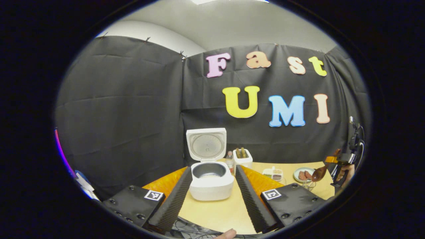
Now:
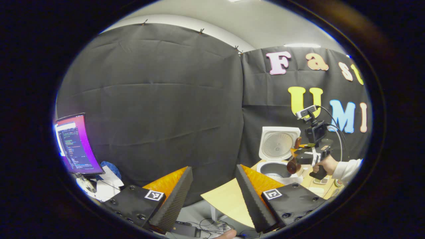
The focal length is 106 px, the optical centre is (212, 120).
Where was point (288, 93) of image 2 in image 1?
[222, 95]
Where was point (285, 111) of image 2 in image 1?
[220, 112]
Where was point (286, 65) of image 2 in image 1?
[223, 66]
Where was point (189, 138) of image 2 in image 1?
[130, 145]
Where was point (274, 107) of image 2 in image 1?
[209, 109]
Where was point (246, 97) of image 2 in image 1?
[184, 102]
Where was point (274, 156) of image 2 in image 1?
[207, 156]
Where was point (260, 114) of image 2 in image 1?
[198, 117]
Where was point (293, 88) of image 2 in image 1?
[227, 89]
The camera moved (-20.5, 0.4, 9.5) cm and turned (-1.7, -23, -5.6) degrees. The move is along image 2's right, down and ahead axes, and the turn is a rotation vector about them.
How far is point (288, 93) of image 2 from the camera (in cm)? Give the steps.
In image 1: (222, 95)
Lens distortion: too large to triangulate
Depth by eye ≈ 82.2 cm
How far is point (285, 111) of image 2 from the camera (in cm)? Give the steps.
In image 1: (220, 112)
Lens distortion: too large to triangulate
Depth by eye ≈ 86.0 cm
